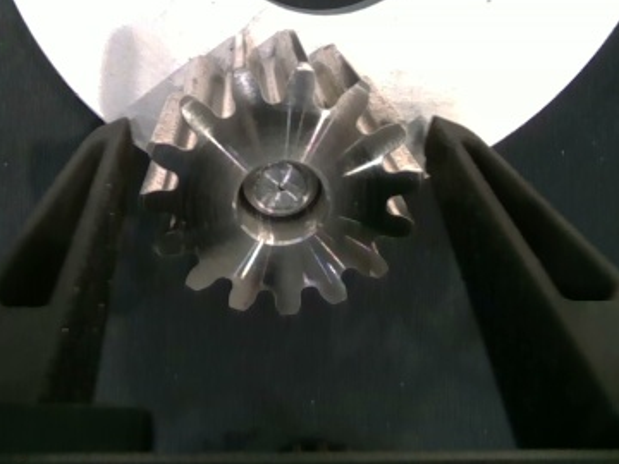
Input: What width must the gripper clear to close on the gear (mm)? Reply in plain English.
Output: Close to 50 millimetres.
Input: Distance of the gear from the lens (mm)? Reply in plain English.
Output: The depth is 107 millimetres.
